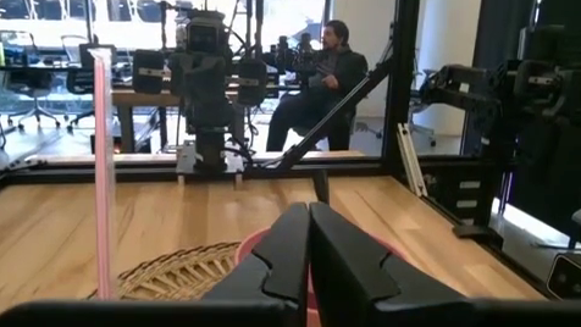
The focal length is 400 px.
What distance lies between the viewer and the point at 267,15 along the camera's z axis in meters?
3.998

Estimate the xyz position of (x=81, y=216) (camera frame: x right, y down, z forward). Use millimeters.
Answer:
(-315, 80, 580)

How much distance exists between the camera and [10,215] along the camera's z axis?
1.866 feet

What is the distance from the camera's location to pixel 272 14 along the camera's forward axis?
400.5cm

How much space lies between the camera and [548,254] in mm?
2284

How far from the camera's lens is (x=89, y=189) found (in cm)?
67.9

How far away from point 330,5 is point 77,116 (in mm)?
2757

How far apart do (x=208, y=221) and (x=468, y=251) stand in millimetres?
358

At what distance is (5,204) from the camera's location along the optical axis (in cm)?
60.4

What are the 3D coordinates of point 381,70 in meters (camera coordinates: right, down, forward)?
(0.168, -0.175, 0.741)

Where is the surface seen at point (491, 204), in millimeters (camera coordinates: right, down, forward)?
(429, 87, 866)

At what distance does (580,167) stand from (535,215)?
43.3 cm

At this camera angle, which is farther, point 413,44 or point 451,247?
point 413,44

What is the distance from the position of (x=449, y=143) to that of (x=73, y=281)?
379.9 centimetres

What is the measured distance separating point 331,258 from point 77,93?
4.000 meters

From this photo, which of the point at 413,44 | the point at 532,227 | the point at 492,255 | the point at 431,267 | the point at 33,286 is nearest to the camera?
the point at 33,286

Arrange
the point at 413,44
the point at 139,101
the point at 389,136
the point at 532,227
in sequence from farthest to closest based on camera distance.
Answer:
1. the point at 532,227
2. the point at 139,101
3. the point at 389,136
4. the point at 413,44

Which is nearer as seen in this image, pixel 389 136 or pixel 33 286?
pixel 33 286

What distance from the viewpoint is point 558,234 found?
252.8 centimetres

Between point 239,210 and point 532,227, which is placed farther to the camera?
point 532,227

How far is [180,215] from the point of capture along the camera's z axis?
59.8 centimetres

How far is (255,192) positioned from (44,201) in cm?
34.6

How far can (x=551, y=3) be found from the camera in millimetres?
2316
